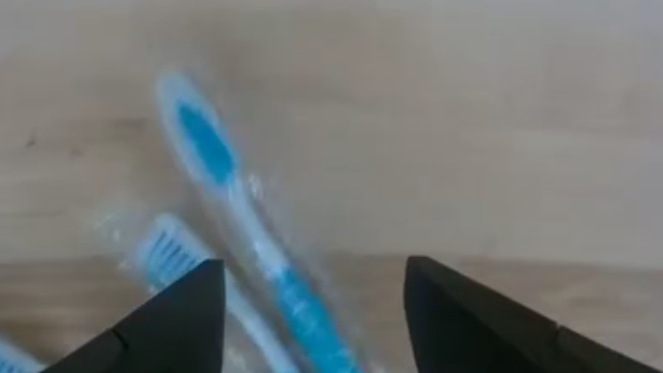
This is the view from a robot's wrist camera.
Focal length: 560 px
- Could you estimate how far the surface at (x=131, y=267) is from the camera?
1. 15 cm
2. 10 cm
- 1
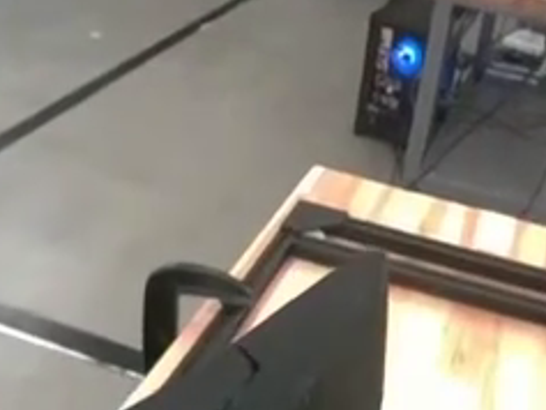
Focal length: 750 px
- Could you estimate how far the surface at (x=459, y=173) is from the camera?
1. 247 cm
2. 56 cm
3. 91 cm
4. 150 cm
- 1
